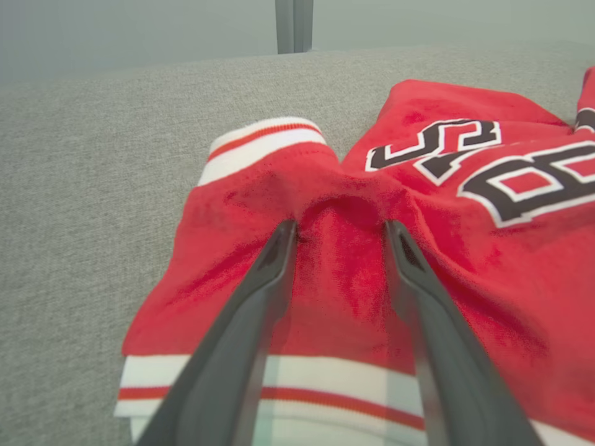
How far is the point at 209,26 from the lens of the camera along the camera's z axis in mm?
490

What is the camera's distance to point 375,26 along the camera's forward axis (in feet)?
1.83

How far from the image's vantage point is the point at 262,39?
0.52 metres

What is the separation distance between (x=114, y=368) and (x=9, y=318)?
4.6 centimetres

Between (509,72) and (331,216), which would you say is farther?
(509,72)

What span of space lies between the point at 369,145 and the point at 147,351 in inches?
5.38

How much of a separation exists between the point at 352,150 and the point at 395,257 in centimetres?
9.1

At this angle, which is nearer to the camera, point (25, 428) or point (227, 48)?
point (25, 428)

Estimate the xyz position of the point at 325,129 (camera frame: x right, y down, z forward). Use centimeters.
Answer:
(1.8, -5.9, 18.8)

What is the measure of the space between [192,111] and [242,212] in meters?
0.11

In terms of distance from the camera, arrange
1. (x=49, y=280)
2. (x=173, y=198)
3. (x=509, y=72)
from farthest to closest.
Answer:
(x=509, y=72) > (x=173, y=198) > (x=49, y=280)

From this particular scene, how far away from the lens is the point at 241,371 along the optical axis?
0.06m

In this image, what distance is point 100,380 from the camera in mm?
104

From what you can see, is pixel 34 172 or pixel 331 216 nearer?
pixel 331 216

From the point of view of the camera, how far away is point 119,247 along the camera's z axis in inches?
5.28

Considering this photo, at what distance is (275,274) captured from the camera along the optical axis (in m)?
0.09

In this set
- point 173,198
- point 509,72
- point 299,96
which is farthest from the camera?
point 509,72

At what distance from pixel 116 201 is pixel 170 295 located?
65mm

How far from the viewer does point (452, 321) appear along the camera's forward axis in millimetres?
67

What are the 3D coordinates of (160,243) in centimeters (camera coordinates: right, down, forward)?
(-5.8, 0.9, 13.5)

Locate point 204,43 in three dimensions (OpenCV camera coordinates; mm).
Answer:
(-153, -298, 504)

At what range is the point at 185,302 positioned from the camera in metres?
0.11

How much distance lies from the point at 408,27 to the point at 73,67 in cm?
59.2
